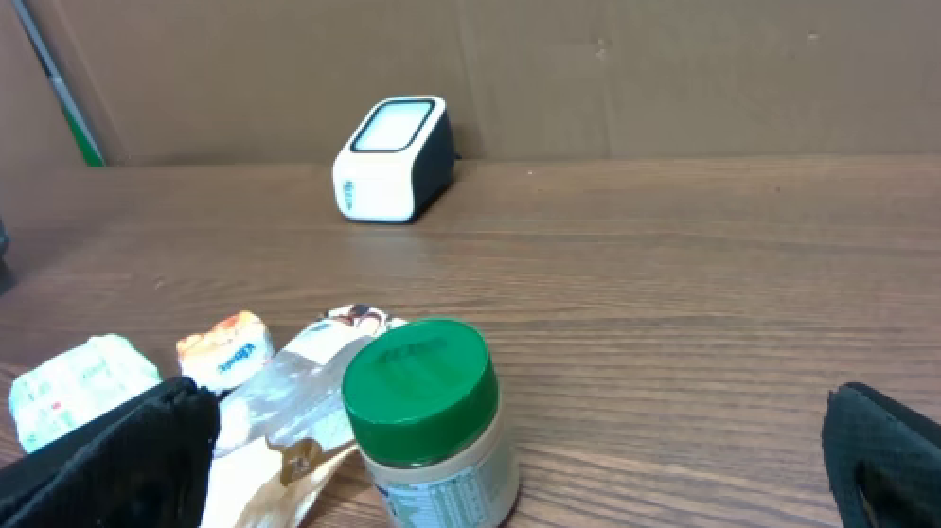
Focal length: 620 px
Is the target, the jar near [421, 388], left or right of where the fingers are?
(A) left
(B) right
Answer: (A) left
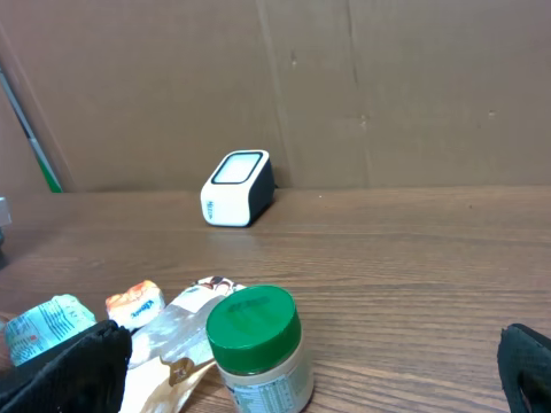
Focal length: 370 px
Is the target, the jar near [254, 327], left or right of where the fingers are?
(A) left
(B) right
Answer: (A) left
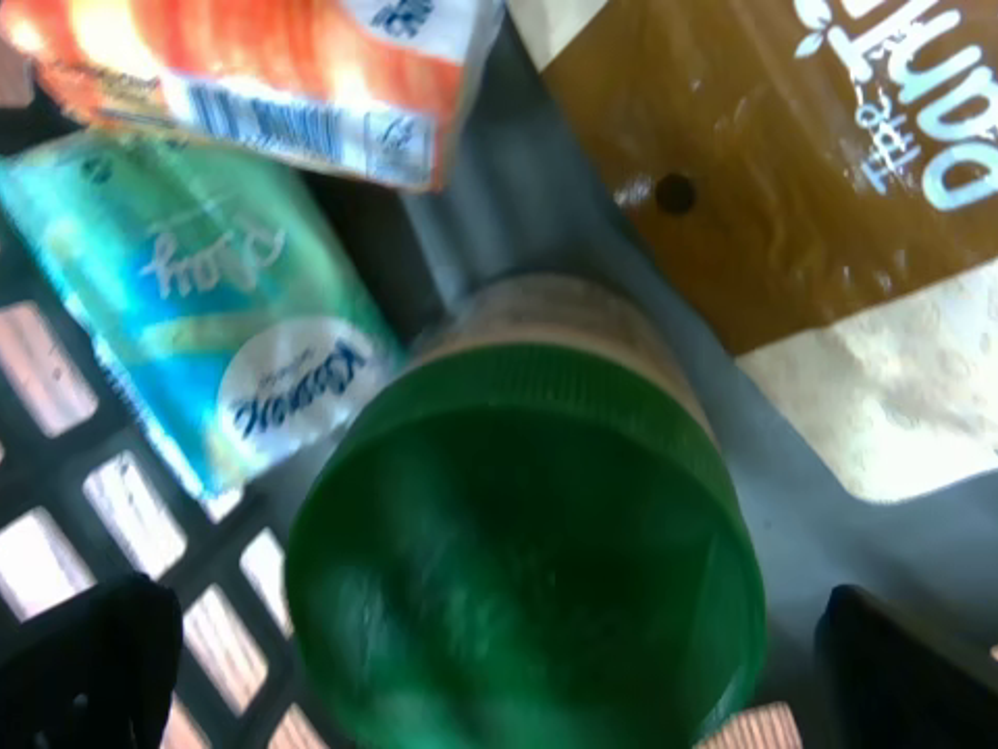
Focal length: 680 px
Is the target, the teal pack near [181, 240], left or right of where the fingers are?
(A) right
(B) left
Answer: (B) left
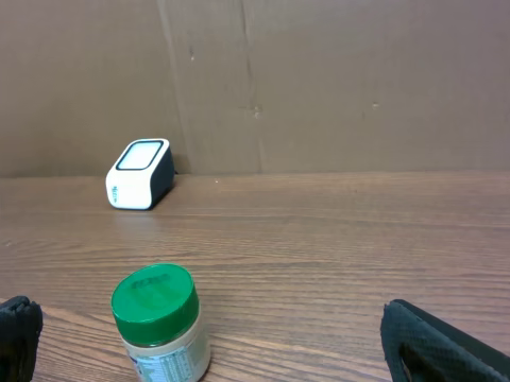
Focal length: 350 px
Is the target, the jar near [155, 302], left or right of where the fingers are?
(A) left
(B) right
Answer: (A) left
